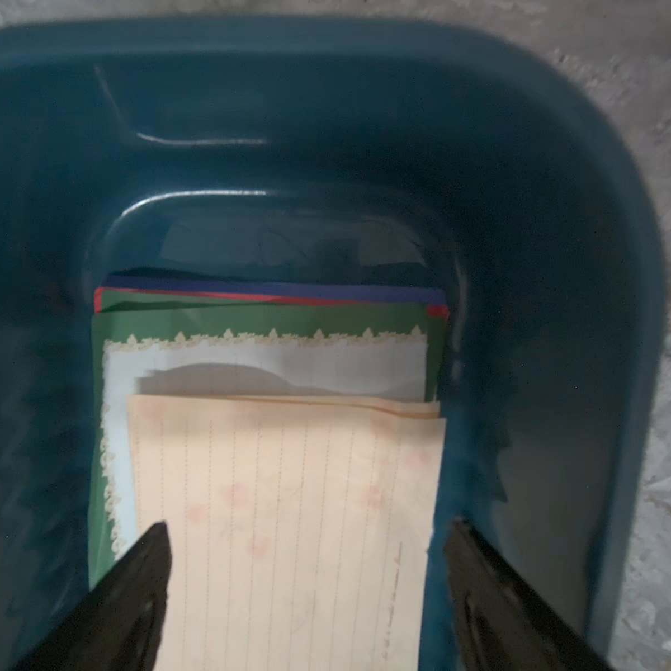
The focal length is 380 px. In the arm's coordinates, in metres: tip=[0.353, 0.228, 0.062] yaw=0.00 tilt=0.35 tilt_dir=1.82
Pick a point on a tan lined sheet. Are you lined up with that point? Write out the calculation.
Tan lined sheet: at (292, 510)
Where the gripper would land: (323, 484)
Gap right in the image ~ -0.010 m
Gap up in the image ~ -0.009 m
Image right, in the arm's axes = (cos(yaw), sin(yaw)) = (cos(0.00), sin(0.00)) = (1.000, 0.000)
Image up, in the arm's axes = (-sin(yaw), cos(yaw)) = (0.000, 1.000)
Move = gap right * image right + gap up * image up = -0.010 * (1.000, 0.000) + (-0.009) * (0.000, 1.000) = (-0.010, -0.009) m
New position = tip + move = (0.353, 0.228) + (-0.010, -0.009) = (0.343, 0.219) m
Length of the move = sqrt((-0.010)**2 + (-0.009)**2) = 0.013 m
Lined up (within 0.02 m)? 0.013 < 0.02, so yes
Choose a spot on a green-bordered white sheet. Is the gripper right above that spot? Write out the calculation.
Green-bordered white sheet: at (263, 357)
Where the gripper would land: (323, 484)
Gap right in the image ~ -0.019 m
Gap up in the image ~ 0.040 m
Image right, in the arm's axes = (cos(yaw), sin(yaw)) = (cos(0.00), sin(0.00)) = (1.000, 0.000)
Image up, in the arm's axes = (-sin(yaw), cos(yaw)) = (0.000, 1.000)
Move = gap right * image right + gap up * image up = -0.019 * (1.000, 0.000) + 0.040 * (0.000, 1.000) = (-0.019, 0.040) m
New position = tip + move = (0.353, 0.228) + (-0.019, 0.040) = (0.334, 0.268) m
Length of the move = sqrt((-0.019)**2 + 0.040**2) = 0.044 m
Lined up (within 0.02 m)? 0.044 >= 0.02, so no
